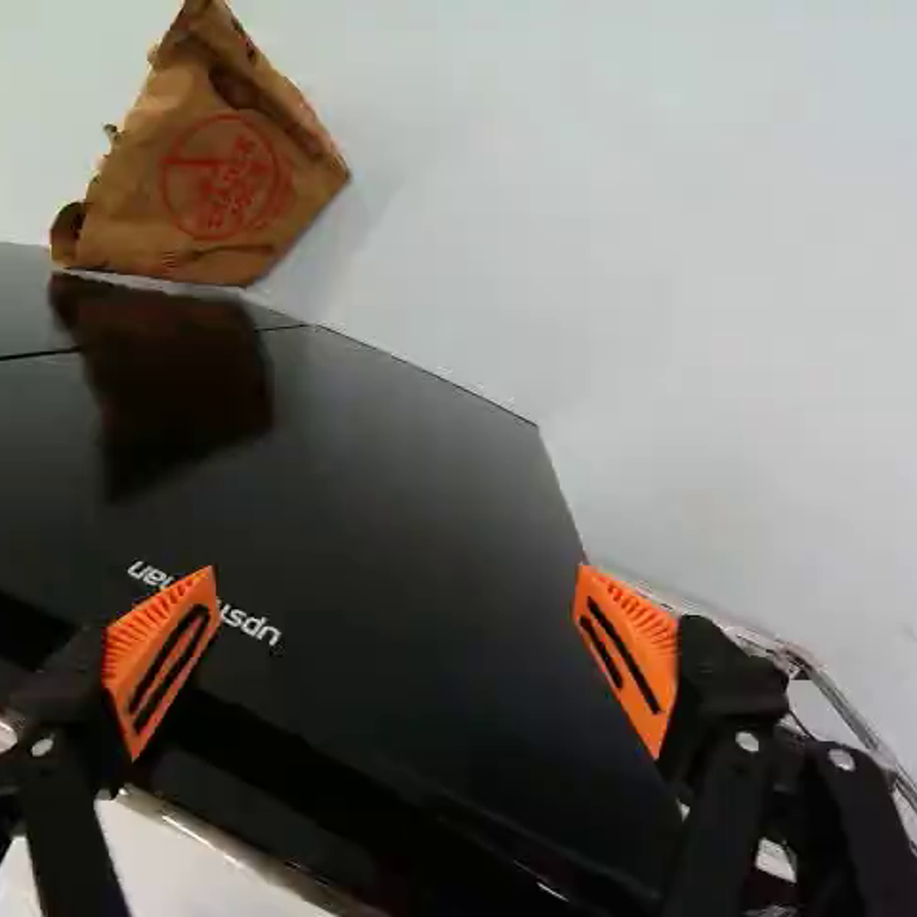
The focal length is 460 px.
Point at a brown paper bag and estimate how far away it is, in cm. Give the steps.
Position in the image: (216, 163)
Edge pixels: (121, 120), (306, 229)
Span in the image = √((306 − 121)² + (229 − 120)²) = 215 px
Physical span ≈ 31.9 cm
Depth = focal length × physical span / span in the image = 460 × 31.9 / 215 = 68.3 cm
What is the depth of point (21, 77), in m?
0.84
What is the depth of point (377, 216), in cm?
81.2
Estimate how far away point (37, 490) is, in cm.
20.7
